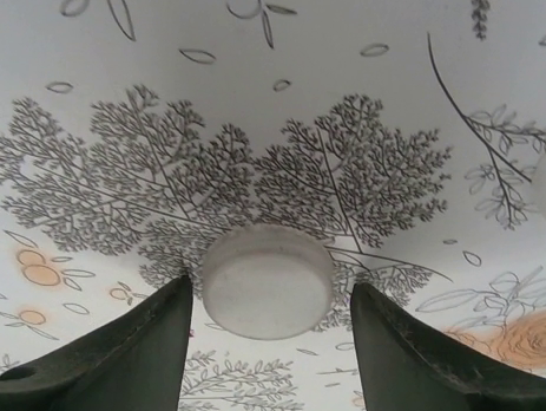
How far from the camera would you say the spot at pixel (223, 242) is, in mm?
136

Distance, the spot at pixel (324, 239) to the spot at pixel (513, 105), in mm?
60

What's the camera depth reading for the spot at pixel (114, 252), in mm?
140

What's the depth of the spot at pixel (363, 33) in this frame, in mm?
100

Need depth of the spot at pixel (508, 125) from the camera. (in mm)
113

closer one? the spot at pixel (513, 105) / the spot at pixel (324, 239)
spot at pixel (513, 105)

